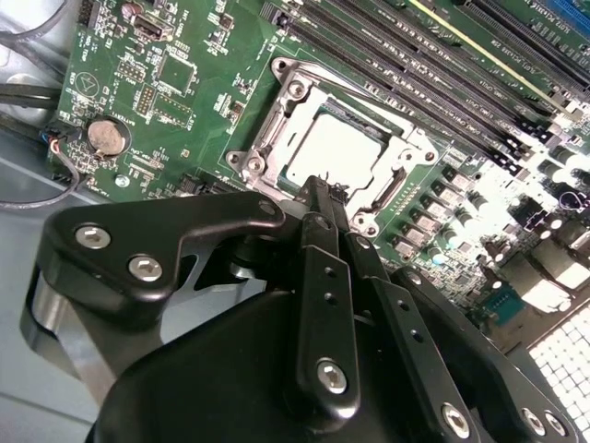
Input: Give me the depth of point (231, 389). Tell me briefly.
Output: Along the camera's viewing axis, point (231, 389) is 6.2 centimeters out.
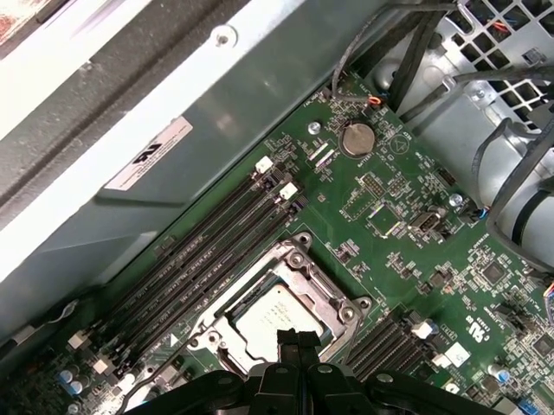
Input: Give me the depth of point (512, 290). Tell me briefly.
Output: Along the camera's viewing axis, point (512, 290) is 21.9 centimeters out.
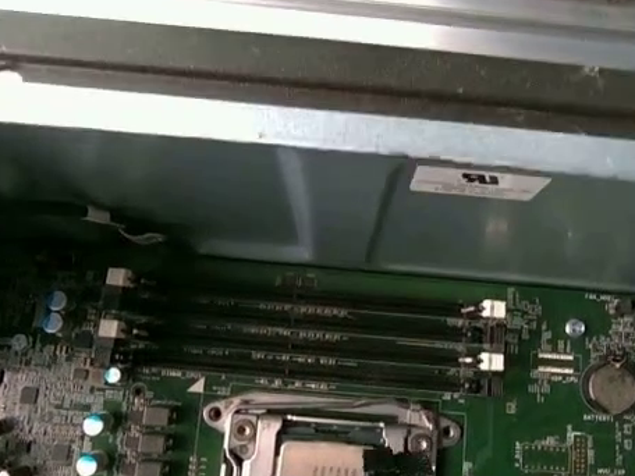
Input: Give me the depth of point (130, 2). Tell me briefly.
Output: Along the camera's viewing axis, point (130, 2) is 28.4 centimeters out.
